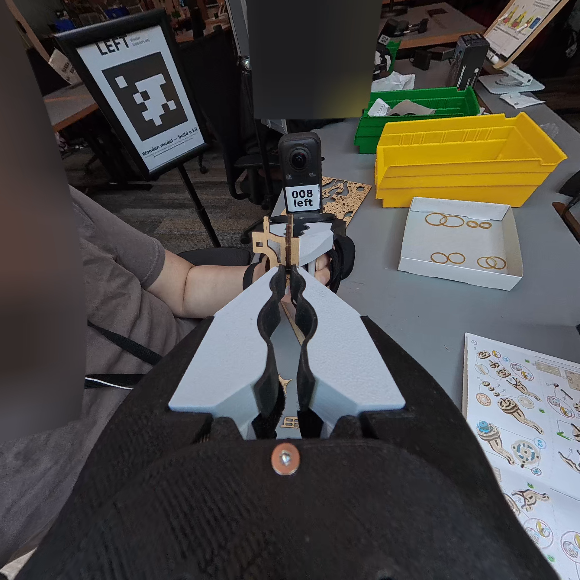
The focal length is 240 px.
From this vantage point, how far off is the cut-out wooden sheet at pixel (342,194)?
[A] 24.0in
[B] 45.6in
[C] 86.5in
A
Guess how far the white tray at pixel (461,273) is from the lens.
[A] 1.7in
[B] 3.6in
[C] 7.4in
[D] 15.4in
D
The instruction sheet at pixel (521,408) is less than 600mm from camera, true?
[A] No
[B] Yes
B
